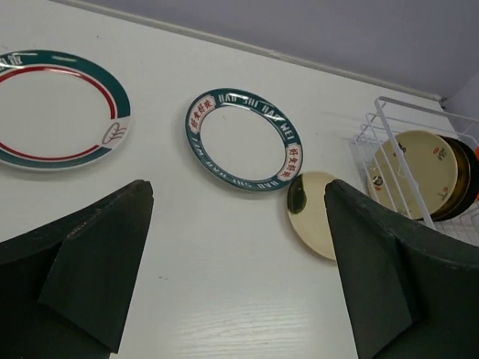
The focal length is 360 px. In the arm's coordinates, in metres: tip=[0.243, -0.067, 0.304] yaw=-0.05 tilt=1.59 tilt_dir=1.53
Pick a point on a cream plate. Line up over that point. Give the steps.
Cream plate: pixel (306, 202)
Going straight down, the gripper lands at: (132, 336)
Error right in the picture ≈ 0.224 m
Error up in the picture ≈ 0.206 m
Picture right, in the arm's axes = (cos(yaw), sin(yaw)) = (cos(-0.05), sin(-0.05)) = (0.999, -0.050)
Picture up, in the arm's axes = (-sin(yaw), cos(yaw)) = (0.050, 0.999)
Move = error right × picture right + error up × picture up = 0.224 × (0.999, -0.050) + 0.206 × (0.050, 0.999) = (0.234, 0.195) m
New position = tip + move = (0.243, -0.067) + (0.234, 0.195) = (0.477, 0.128) m
Distance to move = √(0.234² + 0.195²) = 0.305 m
Lined up before moving (within 0.02 m)? 0.305 ≥ 0.02, so no
